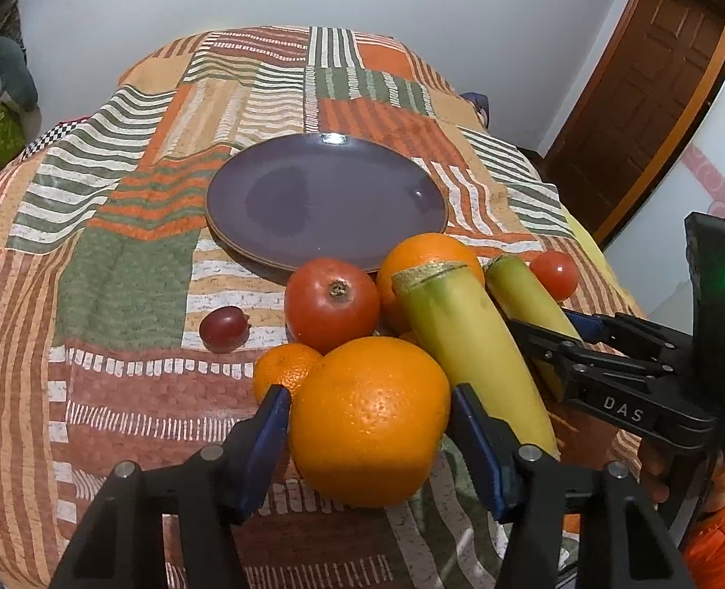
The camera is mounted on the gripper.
Does the purple plate @ (328, 197) fall at a range of less than 120 mm from the camera? no
How much distance separates the camera from the mandarin @ (284, 369)? A rough figure will do. Tell me briefly. 131 mm from the camera.
How far is pixel (267, 218) from where the picture was taken? A rough figure will do. Answer in a sentence. Its depth is about 224 mm.
Is pixel (624, 297) at a shallower depth than the cloth-covered table @ (128, 264)? no
Judging by depth only, is pixel (130, 457) nearer to the viewer than pixel (506, 435)? no
Which is farther from the spot the photo was taken from, pixel (623, 384) or pixel (191, 157)? Answer in a sentence. I think pixel (191, 157).
